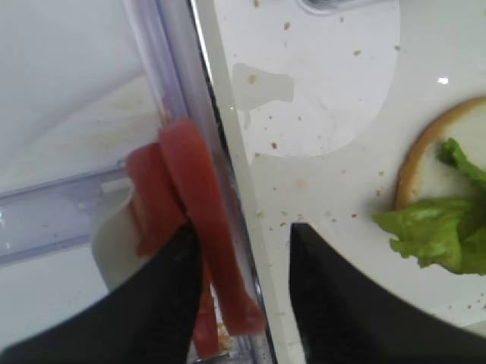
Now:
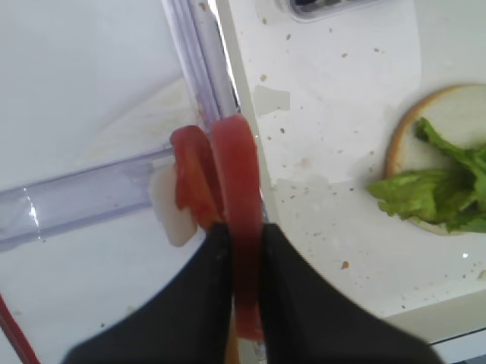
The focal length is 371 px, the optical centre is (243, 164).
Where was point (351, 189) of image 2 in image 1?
[353, 216]
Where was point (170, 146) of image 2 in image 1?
[127, 164]
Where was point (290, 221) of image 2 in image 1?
[278, 253]
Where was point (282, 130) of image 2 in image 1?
[274, 146]
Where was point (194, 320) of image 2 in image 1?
on the gripper
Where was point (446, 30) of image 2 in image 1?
[485, 27]
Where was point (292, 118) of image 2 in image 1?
[287, 131]
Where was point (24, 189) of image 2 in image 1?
out of view
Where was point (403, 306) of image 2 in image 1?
hidden
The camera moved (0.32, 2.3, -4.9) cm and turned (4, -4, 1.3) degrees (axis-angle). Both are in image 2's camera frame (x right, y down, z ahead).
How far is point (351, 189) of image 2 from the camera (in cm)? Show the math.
Match in image 1: (353, 216)
Lens distortion: small
Without the rotation = (353, 216) rotated by (-4, 4, -1.3) degrees = (385, 241)
Shift in y = 241 - 189 = 52 px
Pixels from centre = 241 - 164 = 77 px
Depth = (focal length * move down - pixels from centre * move ahead) / shift = (371 * 2.3 - 77 * (-4.9)) / 52 = (853.3 - (-377.3)) / 52 = 1230.6 / 52 = 23.7 cm
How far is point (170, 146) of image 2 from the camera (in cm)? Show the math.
Match in image 1: (127, 164)
Lens distortion: small
Without the rotation = (127, 164) rotated by (-4, 4, -1.3) degrees = (155, 192)
Shift in y = 192 - 146 = 46 px
Pixels from centre = 192 - 164 = 28 px
Depth = (focal length * move down - pixels from centre * move ahead) / shift = (371 * 2.3 - 28 * (-4.9)) / 46 = (853.3 - (-137.2)) / 46 = 990.5 / 46 = 21.5 cm
